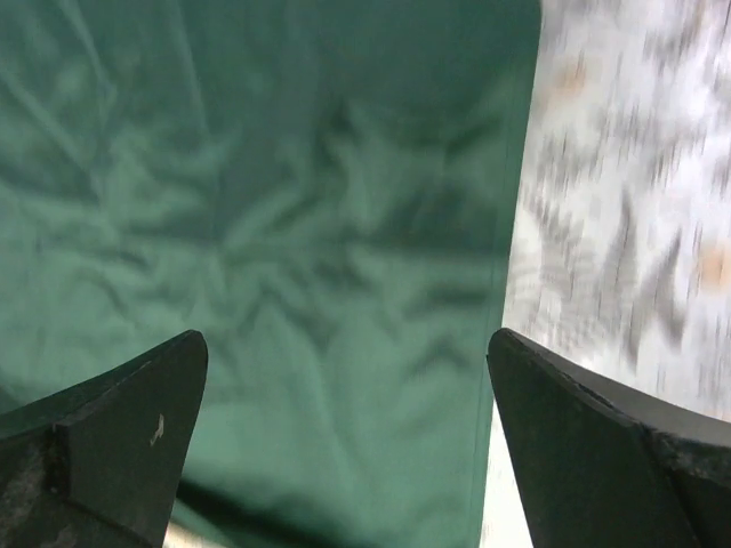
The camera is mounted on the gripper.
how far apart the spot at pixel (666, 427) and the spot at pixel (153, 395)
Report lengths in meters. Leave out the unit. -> 0.098
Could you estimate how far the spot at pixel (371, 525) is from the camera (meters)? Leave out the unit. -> 0.296
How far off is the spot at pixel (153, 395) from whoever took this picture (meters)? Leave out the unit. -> 0.108
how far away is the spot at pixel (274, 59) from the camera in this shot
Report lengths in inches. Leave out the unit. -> 9.4
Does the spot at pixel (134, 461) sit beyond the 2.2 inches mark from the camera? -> yes
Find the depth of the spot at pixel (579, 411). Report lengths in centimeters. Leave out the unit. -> 9.1
